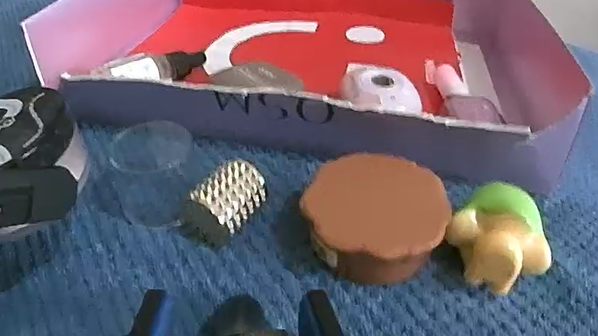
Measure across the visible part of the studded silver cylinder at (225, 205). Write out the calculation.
Physical size ≈ 2.6 cm
Opposite edges: (201, 181), (245, 224)
Apparent size = sqrt((245 - 201)^2 + (224 - 181)^2) = 62 px
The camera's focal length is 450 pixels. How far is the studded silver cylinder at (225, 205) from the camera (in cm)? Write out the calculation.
Distance from the camera = focal length * physical size / apparent size = 450 * 2.6 / 62 = 18.9 cm
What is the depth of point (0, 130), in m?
0.156
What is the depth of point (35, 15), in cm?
24.8
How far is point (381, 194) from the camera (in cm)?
17.5
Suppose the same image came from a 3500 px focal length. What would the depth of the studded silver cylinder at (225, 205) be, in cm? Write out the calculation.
Distance from the camera = focal length * physical size / apparent size = 3500 * 2.6 / 62 = 146.8 cm
